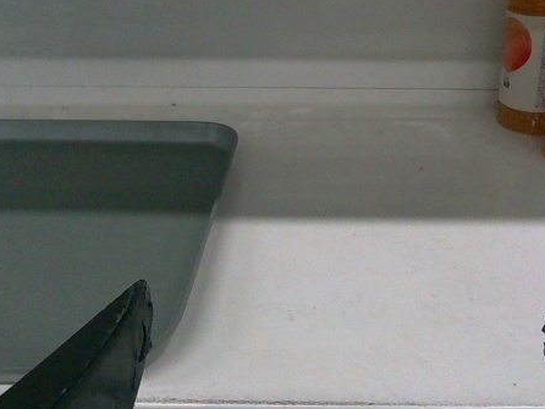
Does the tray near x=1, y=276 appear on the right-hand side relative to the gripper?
No
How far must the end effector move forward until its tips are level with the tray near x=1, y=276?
13.5 cm
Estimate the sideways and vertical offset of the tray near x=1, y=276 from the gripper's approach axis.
18.6 cm to the left, 11.6 cm down
